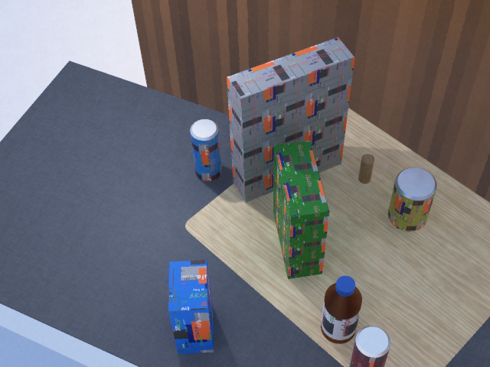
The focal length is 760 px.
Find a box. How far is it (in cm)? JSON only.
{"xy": [289, 112], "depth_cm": 132.6}
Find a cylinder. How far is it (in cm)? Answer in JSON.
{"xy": [366, 168], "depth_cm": 146.2}
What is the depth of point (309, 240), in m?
1.282
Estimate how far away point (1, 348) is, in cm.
82.0
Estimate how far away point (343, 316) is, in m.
1.217
